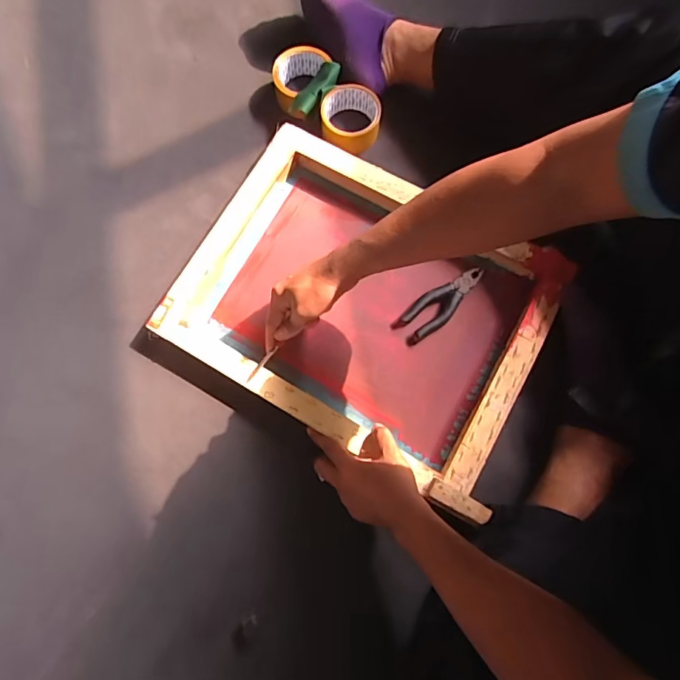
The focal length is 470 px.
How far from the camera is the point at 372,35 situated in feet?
2.31

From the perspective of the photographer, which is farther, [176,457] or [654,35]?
[176,457]

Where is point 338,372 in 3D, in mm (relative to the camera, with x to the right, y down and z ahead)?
(-3, 44, 648)

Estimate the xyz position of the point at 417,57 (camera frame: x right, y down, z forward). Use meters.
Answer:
(0.114, -0.414, 0.687)

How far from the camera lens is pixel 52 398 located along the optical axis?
64.9cm

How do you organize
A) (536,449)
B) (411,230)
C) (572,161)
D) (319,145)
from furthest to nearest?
1. (319,145)
2. (536,449)
3. (411,230)
4. (572,161)

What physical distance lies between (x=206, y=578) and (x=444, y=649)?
0.987 feet

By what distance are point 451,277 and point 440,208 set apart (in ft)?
0.74

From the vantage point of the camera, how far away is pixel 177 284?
63.7 cm

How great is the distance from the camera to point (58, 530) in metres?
0.60

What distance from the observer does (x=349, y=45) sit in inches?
28.85

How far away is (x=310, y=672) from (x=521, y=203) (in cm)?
56.4

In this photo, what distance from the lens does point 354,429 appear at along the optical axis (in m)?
0.60

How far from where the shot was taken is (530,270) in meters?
0.67

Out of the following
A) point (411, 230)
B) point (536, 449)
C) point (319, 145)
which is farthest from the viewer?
point (319, 145)

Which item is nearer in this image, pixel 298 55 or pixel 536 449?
pixel 536 449

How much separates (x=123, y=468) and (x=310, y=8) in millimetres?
736

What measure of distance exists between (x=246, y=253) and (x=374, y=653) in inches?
21.45

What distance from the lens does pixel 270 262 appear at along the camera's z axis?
704 millimetres

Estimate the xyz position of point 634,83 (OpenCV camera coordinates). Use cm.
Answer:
(32.8, -28.6, 52.9)

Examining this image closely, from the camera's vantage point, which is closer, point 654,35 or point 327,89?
point 654,35

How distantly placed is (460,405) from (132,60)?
754mm

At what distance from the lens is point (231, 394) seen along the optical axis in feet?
2.09
